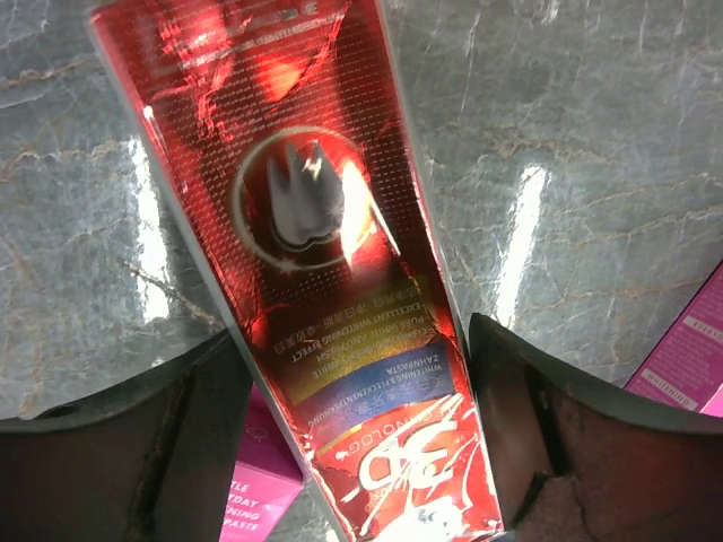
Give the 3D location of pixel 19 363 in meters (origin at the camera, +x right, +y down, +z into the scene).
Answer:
(-0.111, 0.029, 0.140)

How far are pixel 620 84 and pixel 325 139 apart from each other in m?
0.117

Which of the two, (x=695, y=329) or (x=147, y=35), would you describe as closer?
(x=147, y=35)

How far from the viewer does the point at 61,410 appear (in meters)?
0.077

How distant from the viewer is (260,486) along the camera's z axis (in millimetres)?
139

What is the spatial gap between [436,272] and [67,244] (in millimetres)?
109

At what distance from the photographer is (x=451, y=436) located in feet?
0.452

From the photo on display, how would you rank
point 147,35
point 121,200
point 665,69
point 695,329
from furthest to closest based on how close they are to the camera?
point 695,329 → point 665,69 → point 121,200 → point 147,35

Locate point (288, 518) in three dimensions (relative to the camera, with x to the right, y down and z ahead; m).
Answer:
(-0.034, 0.106, 0.189)

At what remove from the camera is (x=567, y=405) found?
0.259 ft

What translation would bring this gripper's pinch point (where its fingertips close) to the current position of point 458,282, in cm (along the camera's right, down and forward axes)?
(3.5, -1.5, 1.7)

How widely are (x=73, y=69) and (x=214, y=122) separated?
54 millimetres

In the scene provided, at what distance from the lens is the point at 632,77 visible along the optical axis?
0.504ft

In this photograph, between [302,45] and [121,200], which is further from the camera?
[121,200]

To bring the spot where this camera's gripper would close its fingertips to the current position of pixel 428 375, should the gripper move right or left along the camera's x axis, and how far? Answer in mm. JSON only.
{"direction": "right", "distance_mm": 19}

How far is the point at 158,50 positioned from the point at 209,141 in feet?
0.065

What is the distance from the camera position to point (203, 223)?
0.103 metres

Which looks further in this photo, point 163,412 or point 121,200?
point 121,200

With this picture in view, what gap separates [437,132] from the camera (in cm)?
14.5

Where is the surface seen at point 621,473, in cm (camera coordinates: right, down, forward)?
(3.6, 2.8, 6.2)

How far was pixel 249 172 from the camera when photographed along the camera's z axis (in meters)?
0.100

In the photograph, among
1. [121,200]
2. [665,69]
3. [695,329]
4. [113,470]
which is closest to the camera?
[113,470]

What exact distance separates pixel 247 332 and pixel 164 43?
68 mm

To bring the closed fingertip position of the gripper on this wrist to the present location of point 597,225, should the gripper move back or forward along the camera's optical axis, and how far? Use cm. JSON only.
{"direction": "forward", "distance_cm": 2.3}

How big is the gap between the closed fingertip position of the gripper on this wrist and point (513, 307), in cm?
6.6

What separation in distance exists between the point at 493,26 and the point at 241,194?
9.7 centimetres

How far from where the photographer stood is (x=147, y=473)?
0.253 feet
